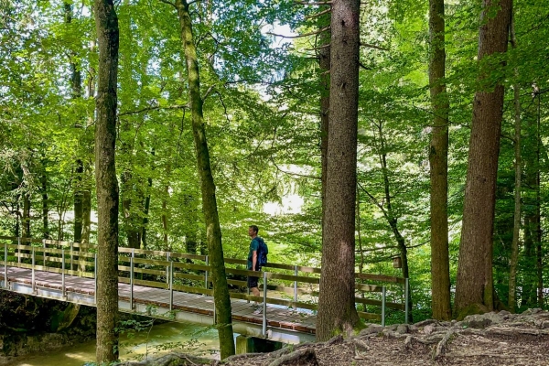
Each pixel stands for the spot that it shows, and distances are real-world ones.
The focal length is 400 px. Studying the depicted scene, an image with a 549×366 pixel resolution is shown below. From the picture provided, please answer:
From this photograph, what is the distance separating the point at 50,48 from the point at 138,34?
2582 millimetres

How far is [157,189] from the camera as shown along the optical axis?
14672mm

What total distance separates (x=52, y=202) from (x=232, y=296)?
1167 cm

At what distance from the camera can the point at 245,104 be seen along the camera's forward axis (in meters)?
8.95

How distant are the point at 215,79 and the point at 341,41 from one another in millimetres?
4018

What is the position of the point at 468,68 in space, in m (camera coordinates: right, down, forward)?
(3.00, -1.78, 6.12)

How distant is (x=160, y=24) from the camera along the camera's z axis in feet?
29.0

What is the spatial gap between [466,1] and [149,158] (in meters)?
11.0

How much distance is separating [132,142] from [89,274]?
4944mm

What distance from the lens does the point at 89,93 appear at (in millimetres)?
14539

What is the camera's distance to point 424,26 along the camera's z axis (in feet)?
39.7

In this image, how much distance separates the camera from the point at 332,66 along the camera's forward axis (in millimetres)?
5734

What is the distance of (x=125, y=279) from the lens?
9.80 meters

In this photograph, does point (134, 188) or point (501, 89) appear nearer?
point (501, 89)

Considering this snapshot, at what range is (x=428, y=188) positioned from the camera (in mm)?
9992

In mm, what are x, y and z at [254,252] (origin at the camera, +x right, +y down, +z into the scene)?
(-387, 1358, 7766)

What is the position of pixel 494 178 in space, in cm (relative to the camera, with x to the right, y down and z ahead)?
(362, -7, 650)

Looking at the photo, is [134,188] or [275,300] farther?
[134,188]

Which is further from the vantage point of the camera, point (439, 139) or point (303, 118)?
point (303, 118)

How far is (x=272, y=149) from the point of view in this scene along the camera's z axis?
9.48m

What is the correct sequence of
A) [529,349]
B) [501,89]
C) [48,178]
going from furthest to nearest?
[48,178] > [501,89] > [529,349]

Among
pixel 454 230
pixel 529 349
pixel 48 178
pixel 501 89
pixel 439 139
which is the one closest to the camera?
pixel 529 349

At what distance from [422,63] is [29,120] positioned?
10962 millimetres
